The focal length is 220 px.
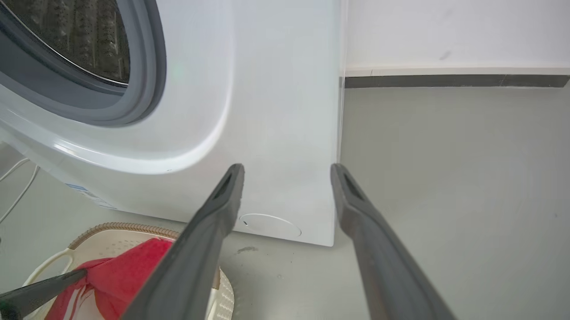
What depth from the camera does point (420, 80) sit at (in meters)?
0.716

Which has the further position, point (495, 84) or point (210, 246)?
point (495, 84)

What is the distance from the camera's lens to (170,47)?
0.607ft

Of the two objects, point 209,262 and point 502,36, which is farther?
point 502,36

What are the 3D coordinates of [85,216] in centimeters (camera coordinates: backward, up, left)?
(-59.1, -16.4, 55.2)

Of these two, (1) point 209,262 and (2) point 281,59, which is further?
(2) point 281,59

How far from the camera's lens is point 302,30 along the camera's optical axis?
134 millimetres

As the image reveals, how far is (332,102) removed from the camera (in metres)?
0.171

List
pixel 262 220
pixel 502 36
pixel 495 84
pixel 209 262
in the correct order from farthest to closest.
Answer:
pixel 495 84 > pixel 502 36 > pixel 262 220 > pixel 209 262

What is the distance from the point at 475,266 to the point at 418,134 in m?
0.347

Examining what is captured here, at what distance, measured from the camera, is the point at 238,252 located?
0.471 metres

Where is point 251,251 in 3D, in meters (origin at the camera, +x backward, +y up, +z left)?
(-0.468, -0.201, 0.069)

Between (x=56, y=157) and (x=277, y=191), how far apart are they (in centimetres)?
40.1

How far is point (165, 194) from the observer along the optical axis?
1.265 ft

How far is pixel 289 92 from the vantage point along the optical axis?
0.556ft

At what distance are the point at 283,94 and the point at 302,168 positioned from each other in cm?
9.6

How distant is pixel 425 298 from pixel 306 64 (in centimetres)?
14.0

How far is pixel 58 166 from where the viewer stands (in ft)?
1.321

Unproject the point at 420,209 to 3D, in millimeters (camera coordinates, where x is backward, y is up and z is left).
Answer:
(-467, -113, -295)

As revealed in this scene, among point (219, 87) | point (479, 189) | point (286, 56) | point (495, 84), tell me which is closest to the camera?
point (286, 56)

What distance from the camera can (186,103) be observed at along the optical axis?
0.232 m

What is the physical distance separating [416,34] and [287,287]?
74.9 cm

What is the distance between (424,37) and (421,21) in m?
0.047
